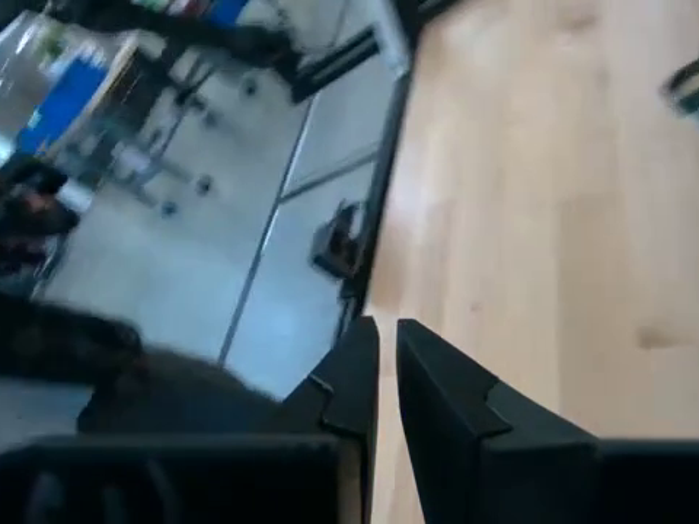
Is the spot at pixel [356, 315] or the spot at pixel [305, 237] the nearer one?
Answer: the spot at pixel [356, 315]
Camera-to-spot at pixel [376, 473] range?
Answer: 0.36 m
Depth estimate for the spot at pixel [8, 105], please.
Answer: 3.45 m
Can you tell how far the spot at pixel [123, 128] is from the camera?
Answer: 3.37 m
How far is the spot at pixel [128, 47] from where the picture was taken?
Answer: 3.45 m
Estimate the camera's range to the spot at pixel [181, 120].
Answer: 3.82 m
